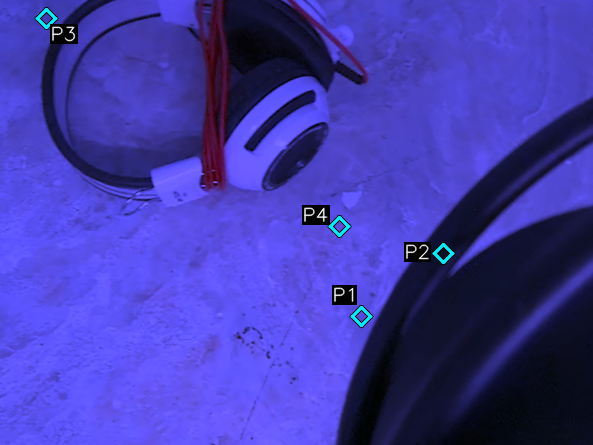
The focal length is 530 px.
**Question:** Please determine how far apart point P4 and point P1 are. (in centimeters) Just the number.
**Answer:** 7.3

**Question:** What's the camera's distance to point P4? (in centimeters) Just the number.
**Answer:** 45.3

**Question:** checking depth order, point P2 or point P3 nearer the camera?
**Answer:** point P2

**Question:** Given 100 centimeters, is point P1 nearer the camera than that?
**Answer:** yes

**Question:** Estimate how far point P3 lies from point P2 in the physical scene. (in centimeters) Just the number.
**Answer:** 44.8

